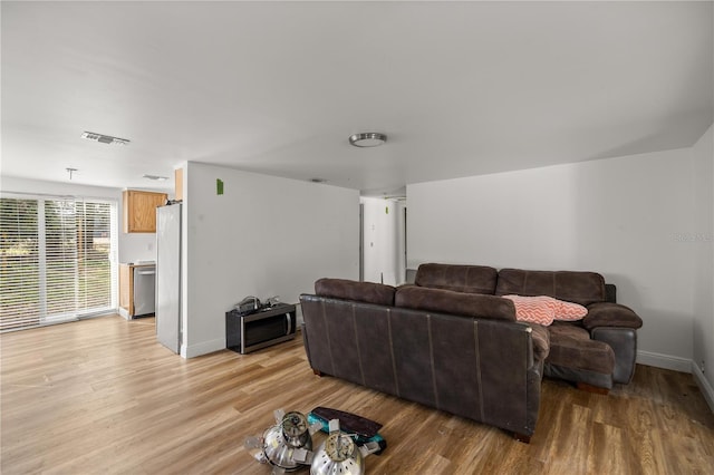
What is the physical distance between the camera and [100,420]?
2326mm

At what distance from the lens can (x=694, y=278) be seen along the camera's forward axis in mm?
3088

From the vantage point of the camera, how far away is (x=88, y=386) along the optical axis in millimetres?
2877

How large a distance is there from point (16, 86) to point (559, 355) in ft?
13.8

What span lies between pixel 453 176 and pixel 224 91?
3.52 m

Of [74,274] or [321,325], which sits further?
[74,274]

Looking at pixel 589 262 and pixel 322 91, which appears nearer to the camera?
pixel 322 91

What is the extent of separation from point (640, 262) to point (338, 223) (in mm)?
4013

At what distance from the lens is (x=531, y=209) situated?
13.4 feet

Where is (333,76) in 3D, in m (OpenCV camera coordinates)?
(-0.13, -0.85, 1.67)

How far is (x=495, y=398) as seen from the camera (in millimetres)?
2078

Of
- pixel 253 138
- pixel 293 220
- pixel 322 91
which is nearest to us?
pixel 322 91

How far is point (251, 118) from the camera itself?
2.28 m

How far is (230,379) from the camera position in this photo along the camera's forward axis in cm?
301

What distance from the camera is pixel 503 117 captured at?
7.55 ft

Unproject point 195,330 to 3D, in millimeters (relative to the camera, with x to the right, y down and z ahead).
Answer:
(-1844, 1065, 3623)

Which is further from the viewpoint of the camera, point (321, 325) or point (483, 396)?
point (321, 325)

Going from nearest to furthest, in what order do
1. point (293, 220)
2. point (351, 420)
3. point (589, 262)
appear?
point (351, 420)
point (589, 262)
point (293, 220)

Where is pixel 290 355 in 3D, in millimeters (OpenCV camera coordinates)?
(-767, 1360, 3660)

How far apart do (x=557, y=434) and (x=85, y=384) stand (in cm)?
394

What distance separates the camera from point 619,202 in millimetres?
3496

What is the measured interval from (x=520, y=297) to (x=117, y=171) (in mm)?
5155

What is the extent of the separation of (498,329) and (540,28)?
5.20ft
